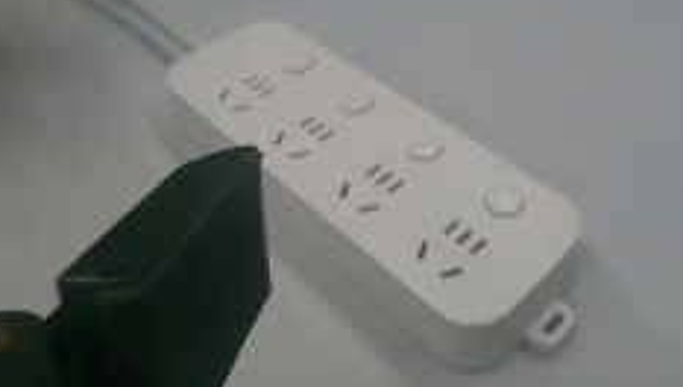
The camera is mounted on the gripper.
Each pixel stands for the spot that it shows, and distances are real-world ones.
**I'd like to know the distance between point x=479, y=294 and point x=320, y=341.**
6.6 cm

**Estimate the real-world distance between point x=655, y=382 and point x=634, y=136.**
12.3 cm

**Please tell me the depth of point x=634, y=136 as seen from the camera.**
28.7 cm

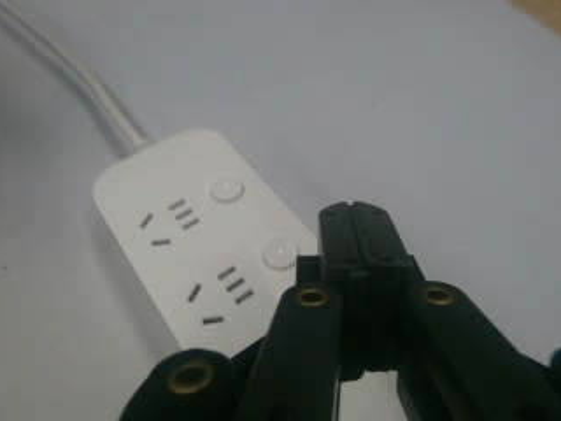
**I'd like to know the distance between point x=13, y=262 and point x=316, y=192.**
15.6 cm

**Estimate the real-world distance between point x=132, y=314 and point x=39, y=46.**
23.5 cm

**Please tell me the depth of point x=114, y=76 as seen from the camera.**
27.6 cm

